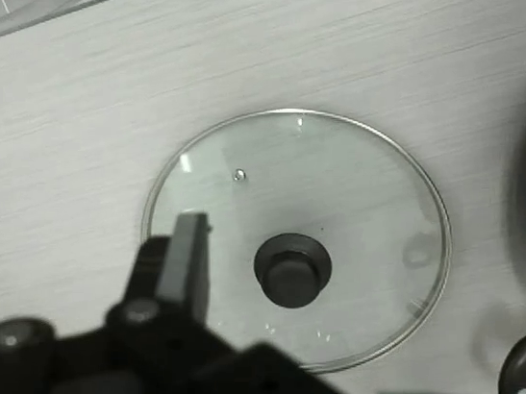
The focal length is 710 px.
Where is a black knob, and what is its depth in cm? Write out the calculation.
Position in the image: (291, 266)
Endpoints: (255, 270), (330, 270)
Span in pixels = 330 - 255 = 75 px
True span ≈ 5.7 cm
Distance from the camera = focal length · true span / span in pixels = 710 · 5.7 / 75 = 54.0 cm
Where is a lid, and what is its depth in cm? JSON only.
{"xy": [330, 242], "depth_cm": 57.5}
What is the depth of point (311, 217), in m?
0.568
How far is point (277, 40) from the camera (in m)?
0.513
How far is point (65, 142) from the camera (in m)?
0.566
